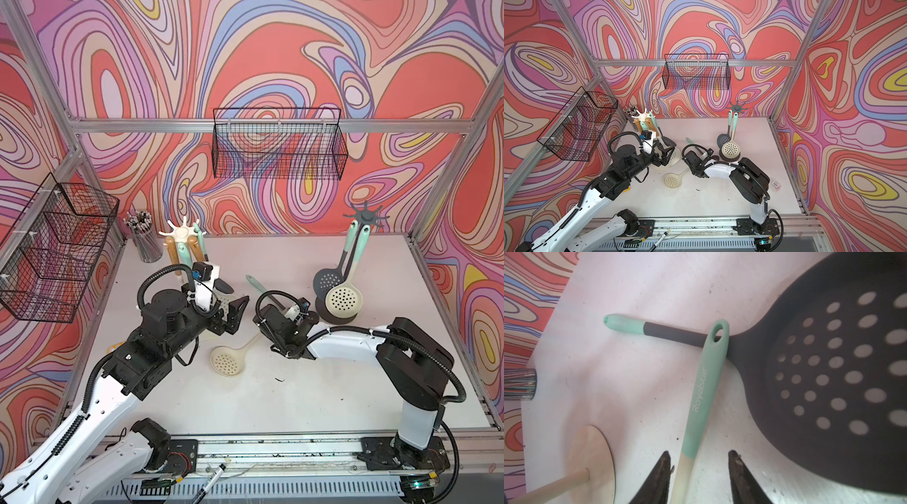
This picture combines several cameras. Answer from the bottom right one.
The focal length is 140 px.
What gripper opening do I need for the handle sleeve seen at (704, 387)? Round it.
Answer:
About 2cm
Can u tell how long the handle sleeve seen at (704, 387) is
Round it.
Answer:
About 11cm
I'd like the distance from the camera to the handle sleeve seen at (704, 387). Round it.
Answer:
About 12cm
